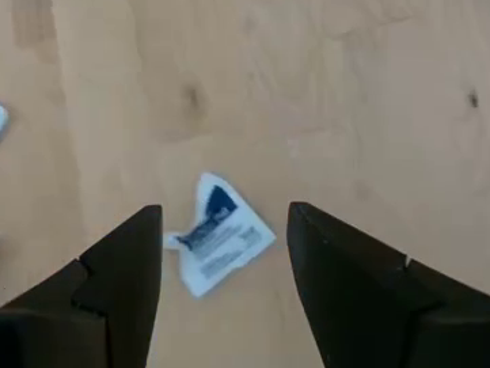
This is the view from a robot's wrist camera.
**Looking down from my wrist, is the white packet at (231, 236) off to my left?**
No

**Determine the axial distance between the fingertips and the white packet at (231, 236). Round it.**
9 centimetres

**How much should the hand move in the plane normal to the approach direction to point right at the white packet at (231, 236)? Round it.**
Right by 1 centimetre and down by 6 centimetres

